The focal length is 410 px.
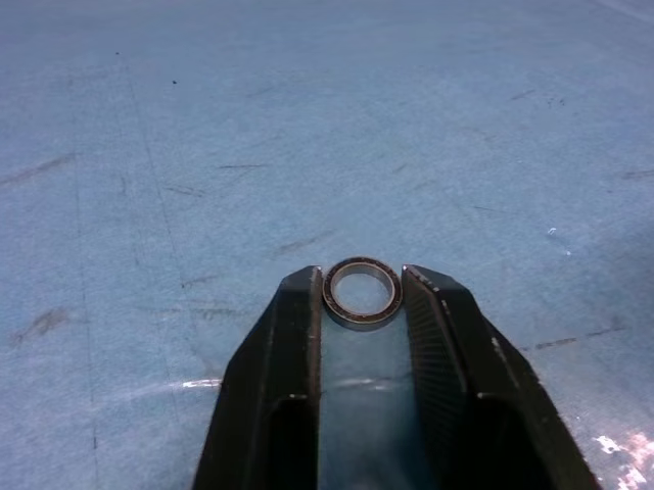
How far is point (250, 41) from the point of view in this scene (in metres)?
0.20

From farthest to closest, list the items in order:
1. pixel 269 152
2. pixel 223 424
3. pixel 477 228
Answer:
pixel 269 152
pixel 477 228
pixel 223 424

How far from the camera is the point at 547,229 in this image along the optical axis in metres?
0.13

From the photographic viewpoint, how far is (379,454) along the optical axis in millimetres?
84

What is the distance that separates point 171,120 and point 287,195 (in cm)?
6.4

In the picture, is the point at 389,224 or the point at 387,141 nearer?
the point at 389,224

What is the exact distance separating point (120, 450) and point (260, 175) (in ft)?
0.29

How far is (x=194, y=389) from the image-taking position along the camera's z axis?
0.304 feet

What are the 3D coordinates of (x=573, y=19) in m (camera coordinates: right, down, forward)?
(0.141, -0.133, 0.229)

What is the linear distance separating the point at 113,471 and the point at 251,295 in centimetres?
4.9

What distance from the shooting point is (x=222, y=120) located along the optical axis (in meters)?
0.16

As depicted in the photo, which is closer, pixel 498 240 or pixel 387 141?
pixel 498 240

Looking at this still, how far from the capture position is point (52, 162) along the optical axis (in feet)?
0.47

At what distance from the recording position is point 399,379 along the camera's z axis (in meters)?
0.09

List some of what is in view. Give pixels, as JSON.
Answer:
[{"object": "small dark metal ring", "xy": [359, 292]}]

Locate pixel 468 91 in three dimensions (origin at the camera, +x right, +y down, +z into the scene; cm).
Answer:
(6.2, -7.0, 17.7)

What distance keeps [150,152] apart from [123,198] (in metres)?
0.02

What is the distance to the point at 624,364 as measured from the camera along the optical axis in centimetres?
9.7
